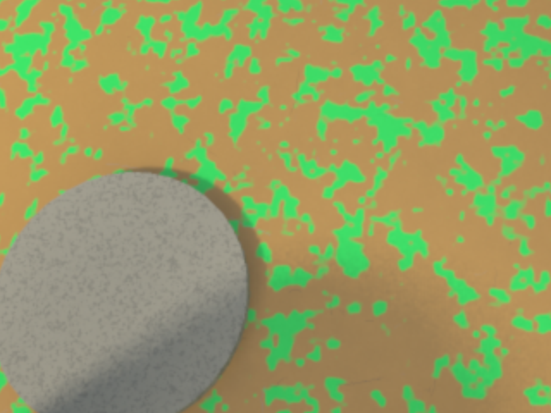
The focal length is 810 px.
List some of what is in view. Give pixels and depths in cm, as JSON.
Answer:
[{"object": "coaster", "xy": [121, 303], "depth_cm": 26.6}]

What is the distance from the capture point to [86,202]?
0.281m

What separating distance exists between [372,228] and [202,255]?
0.185 feet

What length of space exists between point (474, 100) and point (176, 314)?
121 millimetres

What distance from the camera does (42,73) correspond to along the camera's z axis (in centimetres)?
30.7

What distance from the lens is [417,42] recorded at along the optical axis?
28.1 centimetres

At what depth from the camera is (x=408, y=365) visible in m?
0.245

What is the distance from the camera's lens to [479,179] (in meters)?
0.260

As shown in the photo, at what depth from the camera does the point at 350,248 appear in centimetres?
26.1

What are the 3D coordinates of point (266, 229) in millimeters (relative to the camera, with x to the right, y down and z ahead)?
(-3, 8, 269)

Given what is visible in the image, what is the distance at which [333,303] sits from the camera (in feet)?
0.841

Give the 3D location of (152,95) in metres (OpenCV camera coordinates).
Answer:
(-0.044, -0.040, 0.295)

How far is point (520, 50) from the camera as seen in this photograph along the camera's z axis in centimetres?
27.2
